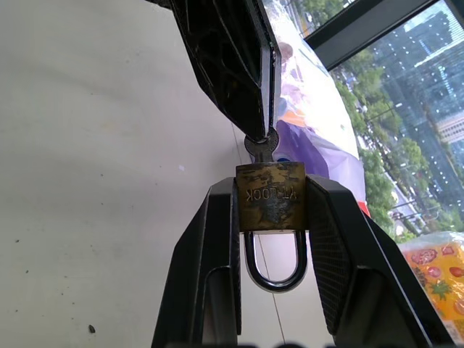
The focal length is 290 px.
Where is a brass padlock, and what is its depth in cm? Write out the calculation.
Position in the image: (271, 188)
Edge pixels: (270, 163), (272, 229)
Size in the image = sqrt((272 - 270)^2 + (229 - 163)^2) = 66 px
True size ≈ 2.2 cm
Distance = focal length * true size / size in the image = 290 * 2.2 / 66 = 9.7 cm
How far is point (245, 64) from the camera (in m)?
0.093
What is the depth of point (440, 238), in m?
0.348
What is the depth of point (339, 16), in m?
0.862
